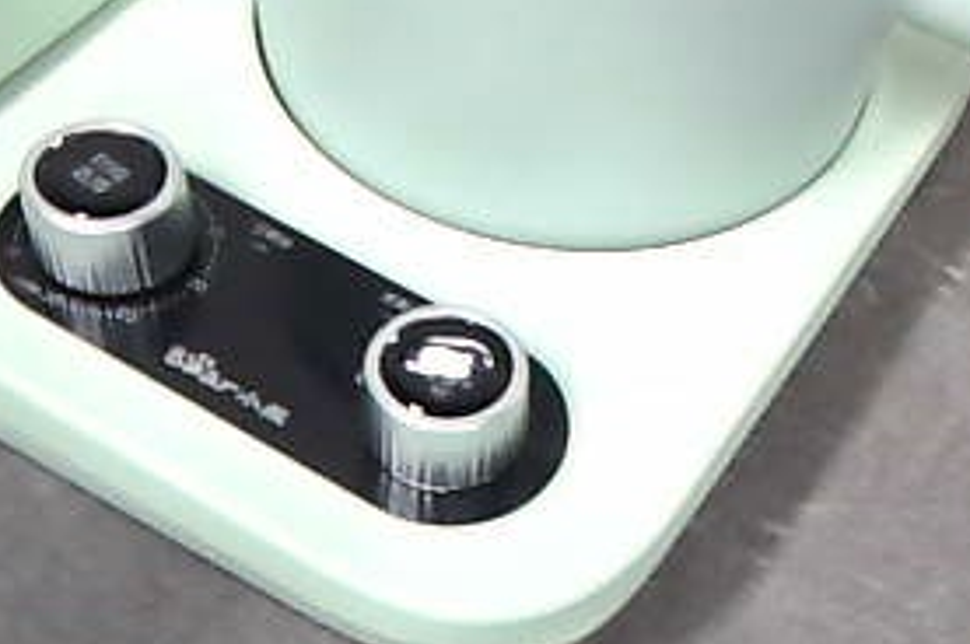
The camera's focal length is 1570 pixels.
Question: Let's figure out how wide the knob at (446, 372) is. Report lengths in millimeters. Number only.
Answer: 32

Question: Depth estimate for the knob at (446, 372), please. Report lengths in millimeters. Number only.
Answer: 313

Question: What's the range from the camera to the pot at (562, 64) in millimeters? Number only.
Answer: 315

